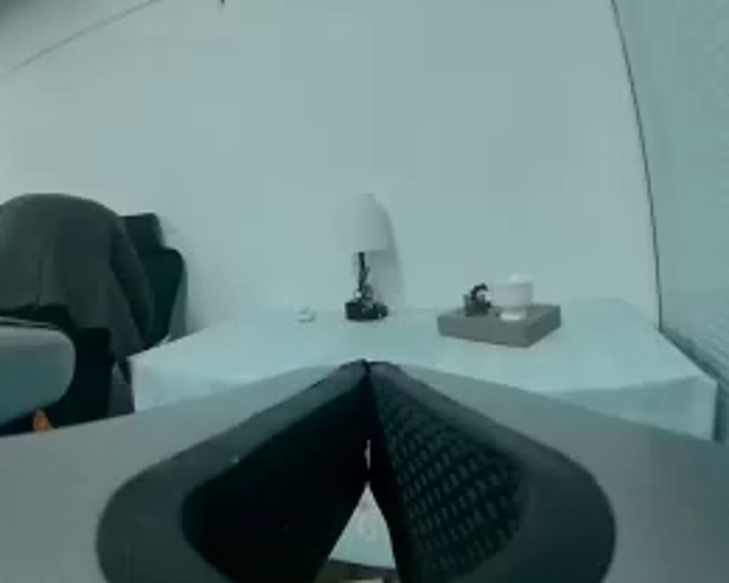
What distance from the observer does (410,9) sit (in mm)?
1168

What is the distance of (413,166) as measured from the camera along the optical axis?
4.192 feet

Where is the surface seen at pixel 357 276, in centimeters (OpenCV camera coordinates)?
(-2.2, -4.6, 131.9)

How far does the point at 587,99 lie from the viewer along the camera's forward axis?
1066 millimetres

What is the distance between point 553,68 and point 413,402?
4.296ft

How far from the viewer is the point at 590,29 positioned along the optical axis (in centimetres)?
93.8

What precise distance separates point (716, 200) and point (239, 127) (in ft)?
4.77

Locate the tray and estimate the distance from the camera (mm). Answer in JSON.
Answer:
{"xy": [497, 323], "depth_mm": 958}

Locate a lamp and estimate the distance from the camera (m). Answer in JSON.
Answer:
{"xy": [360, 245], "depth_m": 1.239}

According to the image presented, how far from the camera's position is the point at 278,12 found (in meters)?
1.32

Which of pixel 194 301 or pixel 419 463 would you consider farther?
pixel 194 301

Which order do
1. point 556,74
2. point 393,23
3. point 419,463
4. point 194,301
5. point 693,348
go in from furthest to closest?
point 194,301
point 393,23
point 556,74
point 693,348
point 419,463

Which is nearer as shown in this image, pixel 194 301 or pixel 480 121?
pixel 480 121

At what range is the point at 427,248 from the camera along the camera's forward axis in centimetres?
131.6

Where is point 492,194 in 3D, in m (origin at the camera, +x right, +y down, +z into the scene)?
(0.385, -0.278, 1.219)

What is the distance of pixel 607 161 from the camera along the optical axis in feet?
3.58

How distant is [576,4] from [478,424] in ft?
4.64

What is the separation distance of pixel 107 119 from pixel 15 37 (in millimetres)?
1273

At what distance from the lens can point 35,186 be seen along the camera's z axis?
6.422ft
